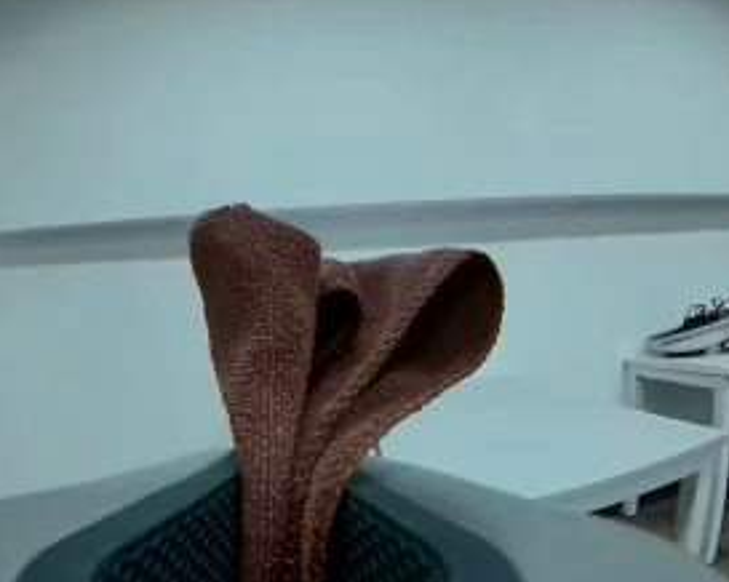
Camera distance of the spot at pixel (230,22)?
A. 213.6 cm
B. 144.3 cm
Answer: B.
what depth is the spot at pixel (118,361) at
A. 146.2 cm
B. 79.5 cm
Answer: A.
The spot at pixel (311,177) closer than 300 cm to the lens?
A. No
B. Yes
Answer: B.
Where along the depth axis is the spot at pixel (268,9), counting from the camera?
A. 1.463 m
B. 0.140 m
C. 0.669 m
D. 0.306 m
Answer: A.
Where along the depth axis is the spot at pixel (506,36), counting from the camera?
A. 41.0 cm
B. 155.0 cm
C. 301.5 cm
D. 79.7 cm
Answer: B.
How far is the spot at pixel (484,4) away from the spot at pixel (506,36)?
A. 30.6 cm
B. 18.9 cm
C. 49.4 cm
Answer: B.
